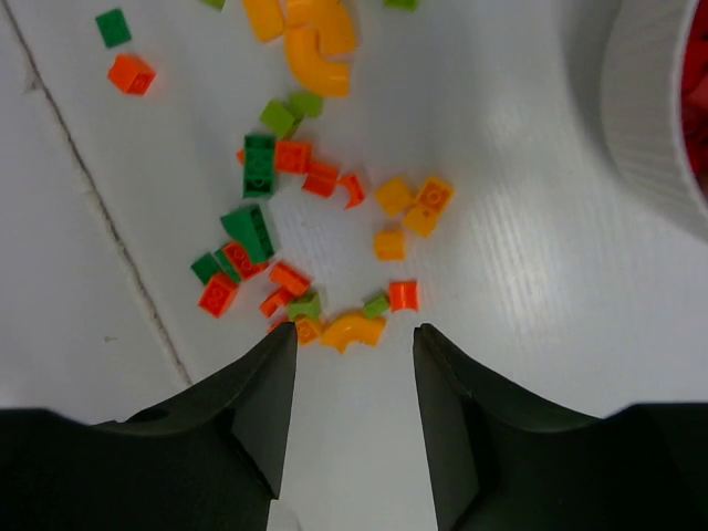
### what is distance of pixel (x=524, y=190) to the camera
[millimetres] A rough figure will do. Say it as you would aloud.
two hundred twenty-four millimetres

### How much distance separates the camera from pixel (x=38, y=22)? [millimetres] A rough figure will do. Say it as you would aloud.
two hundred forty-three millimetres

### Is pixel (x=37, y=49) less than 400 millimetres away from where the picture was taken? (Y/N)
Y

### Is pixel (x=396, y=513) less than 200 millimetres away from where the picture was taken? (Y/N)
N

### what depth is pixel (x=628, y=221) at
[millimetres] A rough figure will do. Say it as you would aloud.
two hundred twenty millimetres

